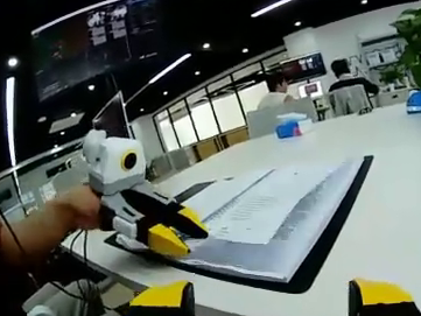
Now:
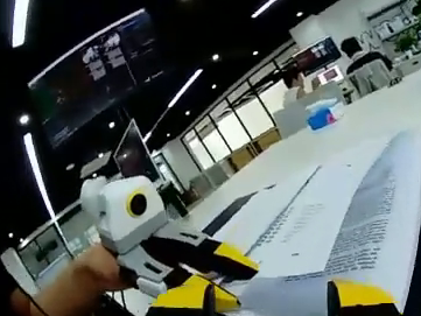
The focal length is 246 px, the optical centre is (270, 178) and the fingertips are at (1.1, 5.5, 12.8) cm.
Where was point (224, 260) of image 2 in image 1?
[185, 220]
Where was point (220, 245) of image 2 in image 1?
[184, 208]
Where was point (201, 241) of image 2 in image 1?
[169, 202]
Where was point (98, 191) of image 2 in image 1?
[101, 142]
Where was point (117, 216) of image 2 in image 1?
[111, 165]
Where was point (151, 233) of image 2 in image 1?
[130, 186]
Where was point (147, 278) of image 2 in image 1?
[123, 218]
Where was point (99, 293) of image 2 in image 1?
[68, 232]
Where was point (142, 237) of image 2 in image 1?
[124, 187]
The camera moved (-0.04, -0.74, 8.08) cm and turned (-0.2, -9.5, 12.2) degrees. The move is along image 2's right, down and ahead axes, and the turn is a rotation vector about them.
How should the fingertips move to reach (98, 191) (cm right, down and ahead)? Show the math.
Same point in image 1: (101, 142)
Lens distortion: too large to triangulate
Depth by eye ≈ 21.2 cm
Right of the camera ≈ -18.1 cm
Down from the camera ≈ 1.4 cm
Offset = (right, down, depth) - fingertips = (-18.1, 1.4, 21.2) - (1.1, 5.5, 12.8) = (-19.2, -4.1, 8.4) cm
Between the fingers? no
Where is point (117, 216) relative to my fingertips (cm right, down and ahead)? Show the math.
Same point in image 1: (111, 165)
Lens distortion: too large to triangulate
Depth by eye ≈ 20.6 cm
Right of the camera ≈ -15.1 cm
Down from the camera ≈ 3.8 cm
Offset = (right, down, depth) - fingertips = (-15.1, 3.8, 20.6) - (1.1, 5.5, 12.8) = (-16.2, -1.7, 7.8) cm
Between the fingers? no
